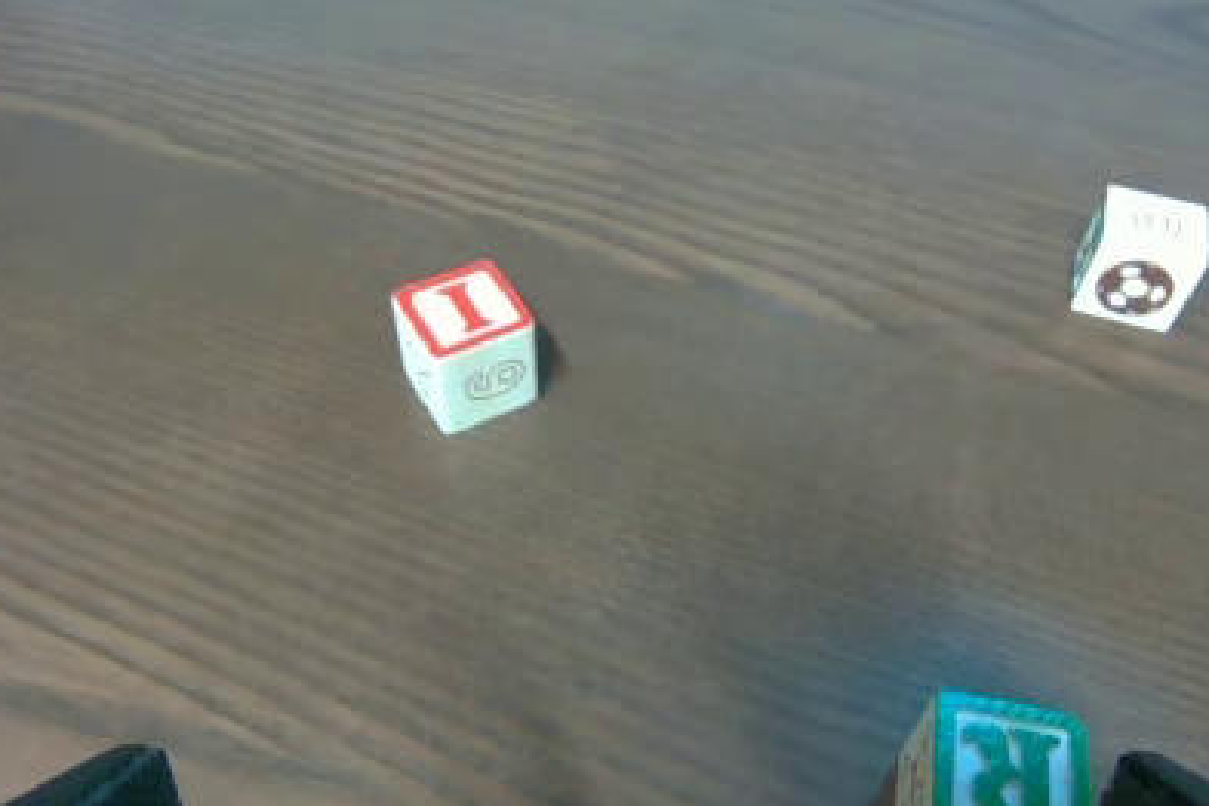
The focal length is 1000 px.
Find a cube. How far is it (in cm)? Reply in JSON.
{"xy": [1145, 250], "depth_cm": 29.2}
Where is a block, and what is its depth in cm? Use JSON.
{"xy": [995, 795], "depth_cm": 18.7}
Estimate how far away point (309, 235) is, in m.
0.33
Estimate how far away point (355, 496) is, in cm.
26.4
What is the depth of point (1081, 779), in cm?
18.9
